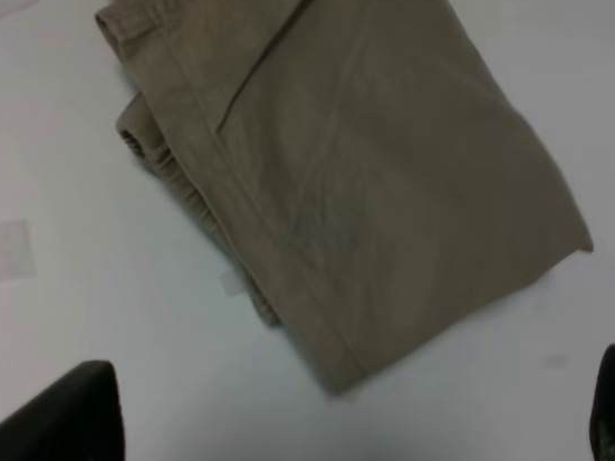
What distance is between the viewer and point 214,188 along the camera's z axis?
341 mm

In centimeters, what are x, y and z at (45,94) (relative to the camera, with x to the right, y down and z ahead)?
(-13.6, -7.1, 36.0)

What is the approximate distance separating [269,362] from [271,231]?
75mm

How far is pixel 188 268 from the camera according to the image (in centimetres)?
36.5

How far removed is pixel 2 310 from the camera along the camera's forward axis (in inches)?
12.29

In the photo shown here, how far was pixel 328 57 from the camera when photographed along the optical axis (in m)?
0.385

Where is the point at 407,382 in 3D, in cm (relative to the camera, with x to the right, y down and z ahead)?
(6.1, 9.2, 41.1)

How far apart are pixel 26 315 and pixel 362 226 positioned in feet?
0.558

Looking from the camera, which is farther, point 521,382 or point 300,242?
point 521,382

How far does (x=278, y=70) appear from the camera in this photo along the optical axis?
1.229 ft

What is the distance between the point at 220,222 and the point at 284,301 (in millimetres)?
51

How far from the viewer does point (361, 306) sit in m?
0.351

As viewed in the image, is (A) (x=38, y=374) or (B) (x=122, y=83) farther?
(B) (x=122, y=83)

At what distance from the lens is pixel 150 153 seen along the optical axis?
13.47 inches

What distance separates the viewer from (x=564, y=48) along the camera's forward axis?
20.72 inches

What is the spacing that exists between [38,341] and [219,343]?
0.088 metres

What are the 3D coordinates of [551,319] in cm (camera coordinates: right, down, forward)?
(17.2, 6.3, 47.7)

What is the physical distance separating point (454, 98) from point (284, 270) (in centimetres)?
14.7

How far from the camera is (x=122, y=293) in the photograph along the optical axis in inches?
13.56
